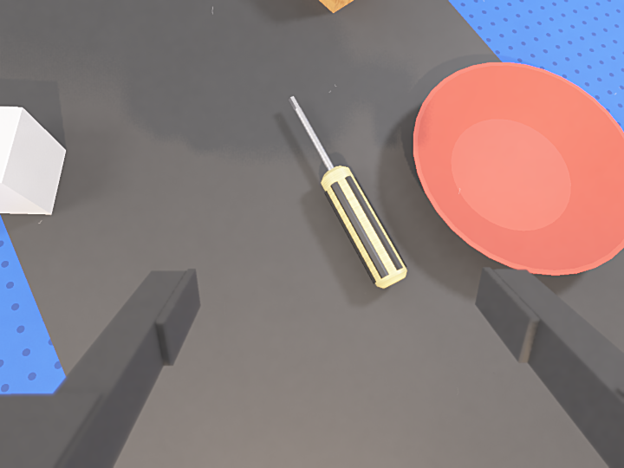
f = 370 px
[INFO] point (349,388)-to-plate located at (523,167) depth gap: 5.2cm.
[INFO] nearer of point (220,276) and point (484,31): Point (220,276).
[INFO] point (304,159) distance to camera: 25.3cm.
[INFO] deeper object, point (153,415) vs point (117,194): Point (117,194).
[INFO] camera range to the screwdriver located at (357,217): 22.1cm.
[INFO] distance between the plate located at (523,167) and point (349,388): 19.3cm.
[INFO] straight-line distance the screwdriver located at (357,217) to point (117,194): 15.1cm.
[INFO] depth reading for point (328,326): 22.0cm.
